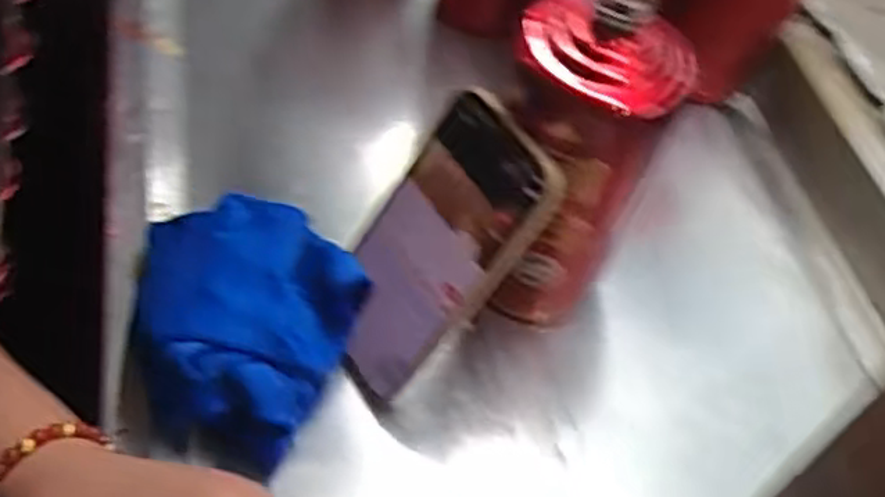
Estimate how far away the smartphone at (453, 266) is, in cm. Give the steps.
Opposite edges: (522, 129), (355, 380)
True size across the line of sight ≈ 14.8 cm
Apparent size = √((522 - 355)² + (380 - 129)²) = 301 px
Focal length ≈ 920 px
Distance = focal length · true size / apparent size = 920 · 14.8 / 301 = 45.2 cm
